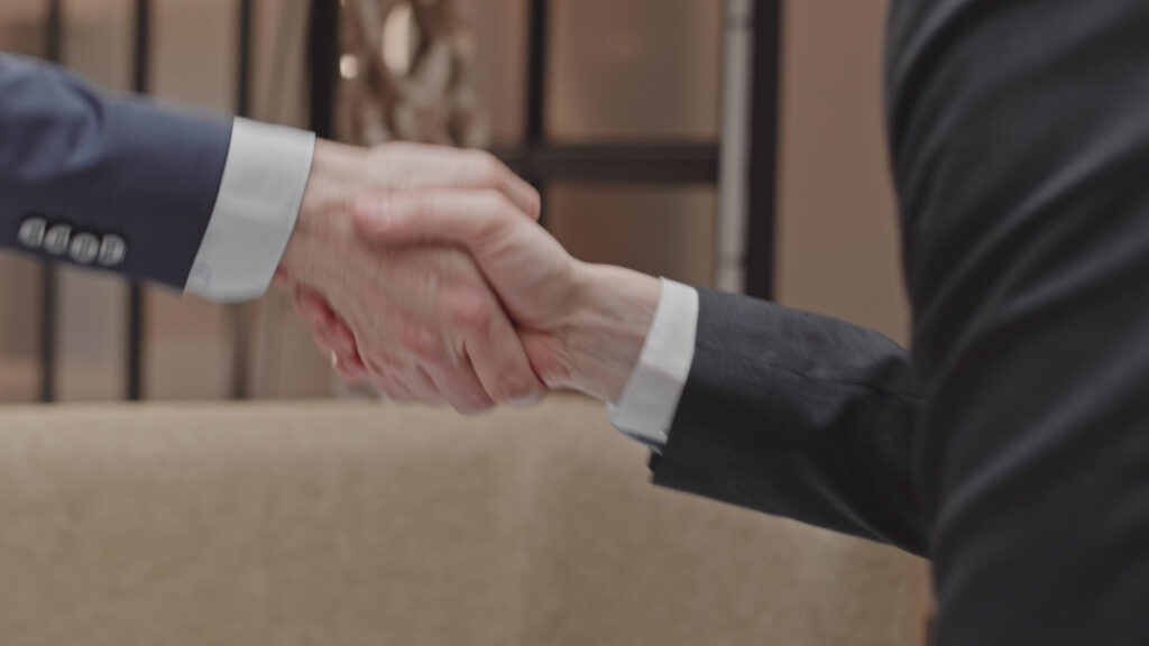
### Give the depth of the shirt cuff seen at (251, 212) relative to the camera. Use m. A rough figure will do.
0.90 meters

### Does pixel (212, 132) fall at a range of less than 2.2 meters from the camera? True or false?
true

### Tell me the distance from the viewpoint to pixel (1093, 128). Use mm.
583 millimeters

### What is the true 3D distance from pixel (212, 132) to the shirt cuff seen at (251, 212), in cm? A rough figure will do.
5 centimeters

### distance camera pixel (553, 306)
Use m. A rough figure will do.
0.97 meters

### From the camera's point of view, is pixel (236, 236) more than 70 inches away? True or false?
false

